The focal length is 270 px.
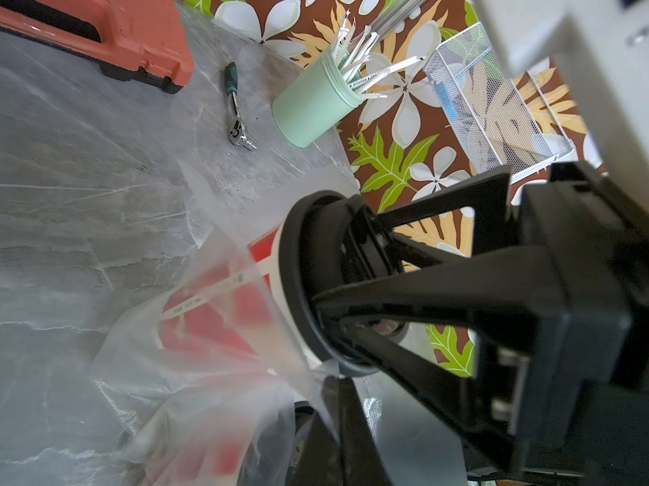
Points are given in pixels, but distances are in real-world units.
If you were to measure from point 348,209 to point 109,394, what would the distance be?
0.262m

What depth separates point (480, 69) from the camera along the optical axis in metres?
0.570

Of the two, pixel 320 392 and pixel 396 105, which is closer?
pixel 320 392

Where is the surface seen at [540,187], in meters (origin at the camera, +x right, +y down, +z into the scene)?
(0.080, -0.019, 0.097)

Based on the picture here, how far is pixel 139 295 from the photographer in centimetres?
28.0

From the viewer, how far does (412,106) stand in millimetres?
667

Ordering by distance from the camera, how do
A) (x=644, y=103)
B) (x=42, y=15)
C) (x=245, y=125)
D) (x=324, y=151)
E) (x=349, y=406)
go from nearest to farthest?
(x=644, y=103) → (x=349, y=406) → (x=42, y=15) → (x=245, y=125) → (x=324, y=151)

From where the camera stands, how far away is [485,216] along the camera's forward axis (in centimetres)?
12.4

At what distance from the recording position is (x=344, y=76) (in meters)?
0.511

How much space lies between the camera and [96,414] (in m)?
0.233

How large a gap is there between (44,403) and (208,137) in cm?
32.1

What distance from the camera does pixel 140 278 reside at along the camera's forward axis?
28.6 centimetres

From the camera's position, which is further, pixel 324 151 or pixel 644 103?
pixel 324 151

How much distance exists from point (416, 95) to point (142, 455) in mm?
762

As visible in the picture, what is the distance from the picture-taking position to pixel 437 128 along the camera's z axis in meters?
0.638

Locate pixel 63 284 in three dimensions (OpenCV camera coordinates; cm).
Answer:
(-22.1, 3.3, 24.2)

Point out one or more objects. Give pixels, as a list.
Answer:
- thin clear plastic carrier bag (201, 337)

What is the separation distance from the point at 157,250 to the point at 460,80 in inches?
26.14
